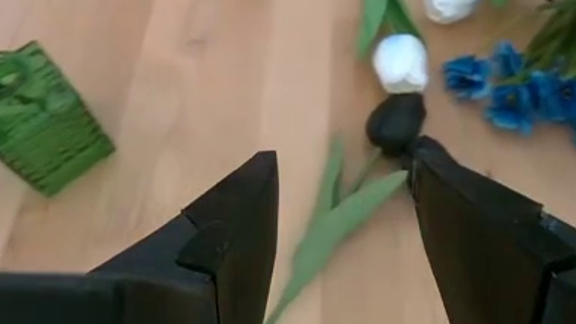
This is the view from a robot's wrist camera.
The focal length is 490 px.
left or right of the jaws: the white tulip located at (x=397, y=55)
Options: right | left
right
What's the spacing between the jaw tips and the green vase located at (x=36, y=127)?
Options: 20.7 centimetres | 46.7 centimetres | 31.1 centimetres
20.7 centimetres
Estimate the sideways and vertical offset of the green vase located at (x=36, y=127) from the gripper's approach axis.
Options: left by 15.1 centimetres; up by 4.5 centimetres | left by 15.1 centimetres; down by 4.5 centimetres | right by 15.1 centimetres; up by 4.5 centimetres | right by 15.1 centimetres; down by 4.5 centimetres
left by 15.1 centimetres; down by 4.5 centimetres
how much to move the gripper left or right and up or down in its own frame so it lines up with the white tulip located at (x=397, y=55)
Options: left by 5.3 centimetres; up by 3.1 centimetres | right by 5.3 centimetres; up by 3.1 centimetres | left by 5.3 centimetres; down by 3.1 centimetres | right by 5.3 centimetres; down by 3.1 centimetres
right by 5.3 centimetres; down by 3.1 centimetres
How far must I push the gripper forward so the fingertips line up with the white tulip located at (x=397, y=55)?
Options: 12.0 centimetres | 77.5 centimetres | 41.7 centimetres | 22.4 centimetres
22.4 centimetres
